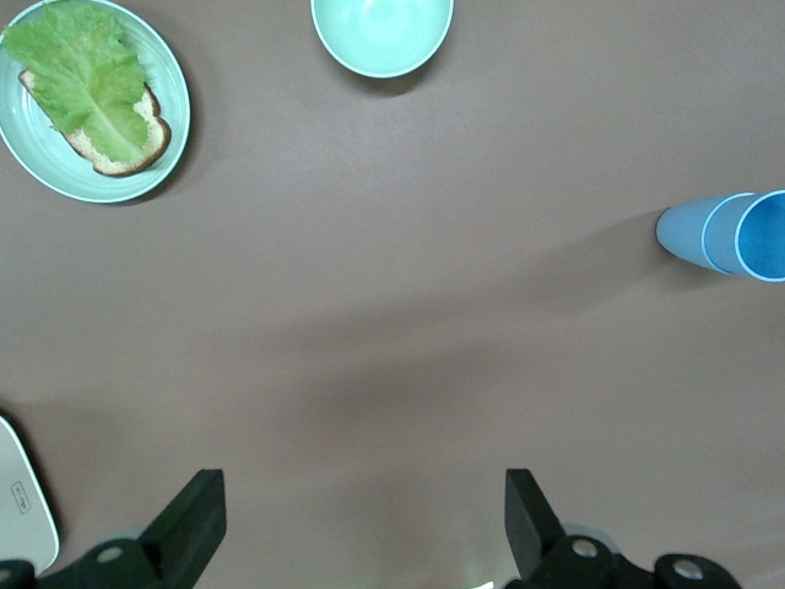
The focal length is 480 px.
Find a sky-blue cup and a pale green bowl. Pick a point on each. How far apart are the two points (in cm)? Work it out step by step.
Sky-blue cup: at (748, 239), depth ~ 47.5 cm
Pale green bowl: at (380, 37), depth ~ 48.7 cm
Difference in the image plane ~ 42.7 cm
Depth difference = 48.7 - 47.5 = 1.2 cm
Total distance = sqrt(difference in the image plane**2 + depth difference**2) = sqrt(42.7**2 + 1.2**2) = 42.7 cm
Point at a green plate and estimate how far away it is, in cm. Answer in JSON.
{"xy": [42, 150], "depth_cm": 50.3}
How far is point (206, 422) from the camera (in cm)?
58.3
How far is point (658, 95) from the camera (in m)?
0.517
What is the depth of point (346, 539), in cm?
62.2
